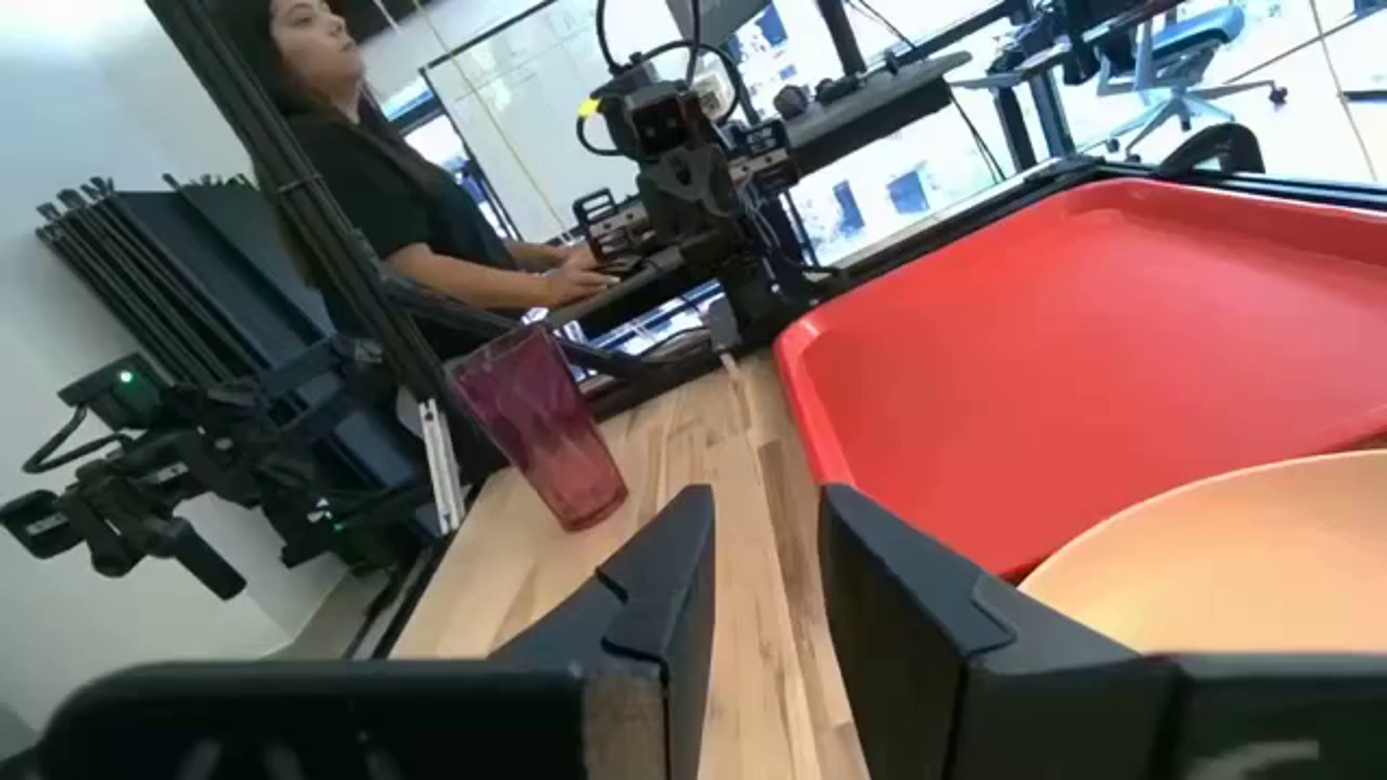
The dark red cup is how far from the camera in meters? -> 0.520 m
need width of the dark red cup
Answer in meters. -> 0.072 m
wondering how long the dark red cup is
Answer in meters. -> 0.166 m
